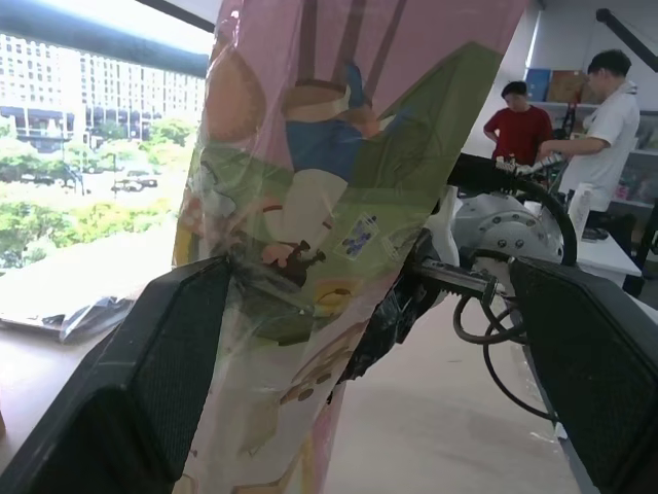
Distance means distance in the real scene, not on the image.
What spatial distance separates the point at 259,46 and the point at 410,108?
0.031 m

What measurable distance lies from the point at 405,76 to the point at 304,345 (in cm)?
6.6

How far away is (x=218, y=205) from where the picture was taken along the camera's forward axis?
9.3 cm

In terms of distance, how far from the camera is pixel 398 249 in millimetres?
95

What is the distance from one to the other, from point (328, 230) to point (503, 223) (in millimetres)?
202

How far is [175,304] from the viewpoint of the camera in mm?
68

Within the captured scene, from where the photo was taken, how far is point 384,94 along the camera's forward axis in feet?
0.245

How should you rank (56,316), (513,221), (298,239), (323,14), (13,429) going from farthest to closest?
(56,316)
(13,429)
(513,221)
(298,239)
(323,14)

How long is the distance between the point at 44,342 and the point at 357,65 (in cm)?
57.4

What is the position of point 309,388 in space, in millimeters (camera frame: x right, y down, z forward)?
(-5, 39, 112)

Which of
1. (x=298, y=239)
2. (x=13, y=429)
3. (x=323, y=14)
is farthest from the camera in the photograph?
(x=13, y=429)

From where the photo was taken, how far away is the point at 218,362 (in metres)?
0.101

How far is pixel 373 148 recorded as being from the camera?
8.2 centimetres

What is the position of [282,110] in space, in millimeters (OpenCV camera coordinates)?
(-9, -26, 76)

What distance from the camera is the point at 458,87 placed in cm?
7.9

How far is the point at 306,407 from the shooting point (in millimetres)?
116

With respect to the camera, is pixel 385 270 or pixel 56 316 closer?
pixel 385 270

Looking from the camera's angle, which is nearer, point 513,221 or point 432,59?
point 432,59

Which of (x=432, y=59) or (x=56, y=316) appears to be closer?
(x=432, y=59)

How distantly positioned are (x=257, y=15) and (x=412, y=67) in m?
0.031

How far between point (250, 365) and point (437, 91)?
0.076 m

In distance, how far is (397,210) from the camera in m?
0.089

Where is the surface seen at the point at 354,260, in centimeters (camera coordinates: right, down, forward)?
(0.6, 0.3, 9.3)
